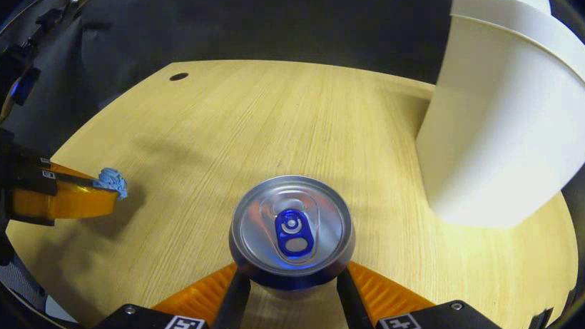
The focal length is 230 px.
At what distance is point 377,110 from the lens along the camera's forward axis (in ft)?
1.155

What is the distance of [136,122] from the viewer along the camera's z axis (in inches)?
12.70

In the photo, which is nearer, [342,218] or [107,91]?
[342,218]

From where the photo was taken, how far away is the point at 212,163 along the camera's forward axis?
256mm

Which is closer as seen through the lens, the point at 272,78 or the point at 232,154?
the point at 232,154

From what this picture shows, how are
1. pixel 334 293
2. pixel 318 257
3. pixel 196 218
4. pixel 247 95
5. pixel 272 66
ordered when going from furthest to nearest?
pixel 272 66
pixel 247 95
pixel 196 218
pixel 334 293
pixel 318 257

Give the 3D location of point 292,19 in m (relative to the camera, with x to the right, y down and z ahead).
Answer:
(0.002, -0.363, 0.412)

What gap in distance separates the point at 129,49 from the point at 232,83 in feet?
1.337

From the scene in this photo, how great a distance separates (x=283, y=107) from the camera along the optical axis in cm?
34.9

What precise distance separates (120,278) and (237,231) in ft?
0.551

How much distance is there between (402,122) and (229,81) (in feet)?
1.111

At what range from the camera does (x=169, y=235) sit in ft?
0.605

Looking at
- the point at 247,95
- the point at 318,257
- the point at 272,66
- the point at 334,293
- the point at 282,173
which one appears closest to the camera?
the point at 318,257

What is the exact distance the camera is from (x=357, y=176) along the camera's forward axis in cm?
24.6

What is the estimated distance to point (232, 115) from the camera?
0.331 m

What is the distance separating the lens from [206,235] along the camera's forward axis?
188 millimetres

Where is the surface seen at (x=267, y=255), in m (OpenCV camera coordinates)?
(-0.010, 0.043, 0.090)

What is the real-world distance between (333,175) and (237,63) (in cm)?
43.4

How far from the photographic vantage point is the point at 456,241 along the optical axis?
0.590 feet

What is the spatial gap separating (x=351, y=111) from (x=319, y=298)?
0.298m

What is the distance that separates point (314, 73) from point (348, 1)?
0.206m

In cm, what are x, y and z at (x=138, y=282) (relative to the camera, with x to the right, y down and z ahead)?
(-13.8, 11.9, 14.4)

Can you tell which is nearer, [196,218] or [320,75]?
[196,218]
